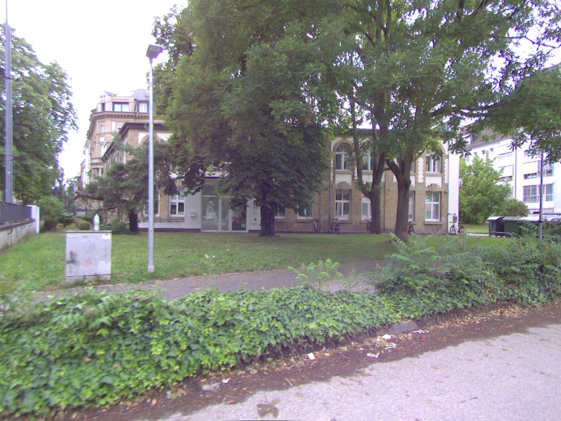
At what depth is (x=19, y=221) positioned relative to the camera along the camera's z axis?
14.3 m

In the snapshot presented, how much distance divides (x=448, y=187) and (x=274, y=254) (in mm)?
22239

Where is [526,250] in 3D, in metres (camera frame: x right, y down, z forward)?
(4.42, 0.69, 6.42)

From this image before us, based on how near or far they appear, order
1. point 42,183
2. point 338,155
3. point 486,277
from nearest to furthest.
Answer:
point 486,277
point 338,155
point 42,183

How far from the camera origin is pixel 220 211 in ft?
85.6

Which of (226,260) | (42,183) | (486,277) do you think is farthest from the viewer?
(42,183)

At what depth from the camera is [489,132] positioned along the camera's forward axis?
1519 cm

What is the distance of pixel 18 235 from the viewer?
45.5 feet

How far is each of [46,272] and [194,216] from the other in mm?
17228

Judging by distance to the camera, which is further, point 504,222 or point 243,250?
point 504,222

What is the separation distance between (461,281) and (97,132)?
188ft

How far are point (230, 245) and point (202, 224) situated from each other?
14136 millimetres

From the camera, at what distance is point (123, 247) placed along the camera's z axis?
1160 centimetres

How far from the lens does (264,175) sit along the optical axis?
12.7m

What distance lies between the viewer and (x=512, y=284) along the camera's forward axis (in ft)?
19.9

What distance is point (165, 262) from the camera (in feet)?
27.3

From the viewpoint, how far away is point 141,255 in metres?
9.10

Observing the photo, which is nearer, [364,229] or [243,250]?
[243,250]

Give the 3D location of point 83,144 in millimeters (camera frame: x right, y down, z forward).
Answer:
(-44280, -14337, 75716)

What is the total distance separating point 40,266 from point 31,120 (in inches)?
936

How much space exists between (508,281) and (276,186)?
8.57 metres

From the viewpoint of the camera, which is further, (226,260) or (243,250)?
(243,250)

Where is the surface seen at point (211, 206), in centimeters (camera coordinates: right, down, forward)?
(-523, -29, 2607)
